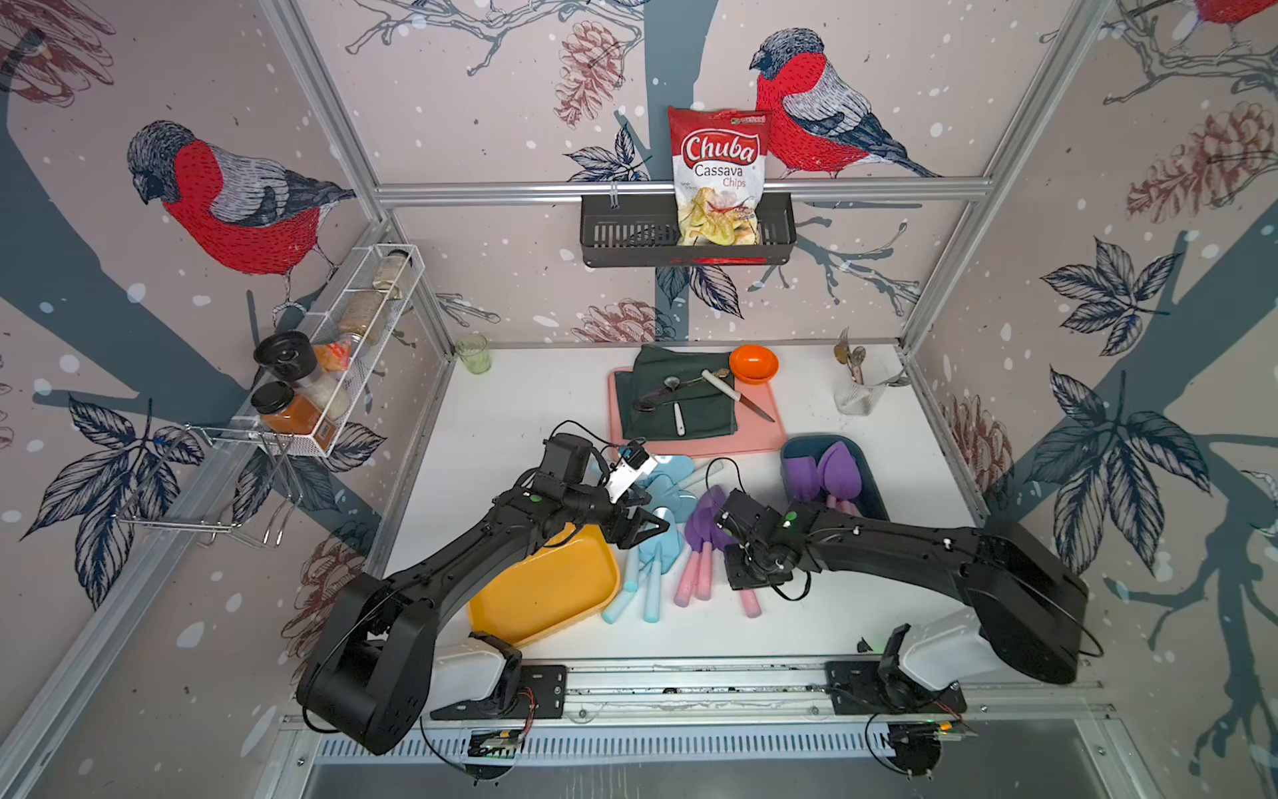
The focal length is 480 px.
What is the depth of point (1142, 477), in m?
0.681
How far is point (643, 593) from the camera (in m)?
0.836
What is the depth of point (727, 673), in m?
0.774
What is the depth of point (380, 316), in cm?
79.7
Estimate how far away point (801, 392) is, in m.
1.127
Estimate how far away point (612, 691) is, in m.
0.760
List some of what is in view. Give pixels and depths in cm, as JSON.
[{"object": "dark metal spoon", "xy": [647, 403], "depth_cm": 110.2}, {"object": "white handled small spoon", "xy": [679, 419], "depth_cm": 107.3}, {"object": "white handled knife", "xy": [709, 377], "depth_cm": 113.9}, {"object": "dark green cloth", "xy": [666, 397], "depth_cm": 112.1}, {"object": "clear cup with utensils", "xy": [851, 393], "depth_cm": 103.3}, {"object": "orange bowl", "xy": [748, 363], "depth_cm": 113.1}]
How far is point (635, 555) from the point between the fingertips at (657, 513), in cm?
10.9
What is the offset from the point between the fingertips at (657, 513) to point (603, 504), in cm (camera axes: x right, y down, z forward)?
-8.3, -3.5, -7.7
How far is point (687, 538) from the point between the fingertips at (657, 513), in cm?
13.3
